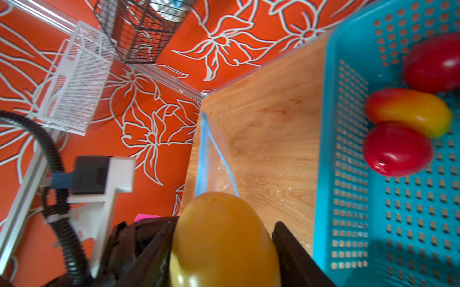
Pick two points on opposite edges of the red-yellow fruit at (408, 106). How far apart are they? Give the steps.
Real size ≈ 4.0 cm
Endpoints: (405, 123), (413, 90)
Apparent size = √((413 - 405)² + (123 - 90)²) = 34 px
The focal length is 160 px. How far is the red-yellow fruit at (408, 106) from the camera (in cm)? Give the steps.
Depth = focal length · real size / apparent size = 160 · 4.0 / 34 = 18.8 cm
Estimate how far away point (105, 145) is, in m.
0.55
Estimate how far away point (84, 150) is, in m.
0.51
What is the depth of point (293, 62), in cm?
40.8
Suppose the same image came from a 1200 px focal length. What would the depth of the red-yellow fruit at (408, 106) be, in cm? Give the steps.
Depth = focal length · real size / apparent size = 1200 · 4.0 / 34 = 141.2 cm
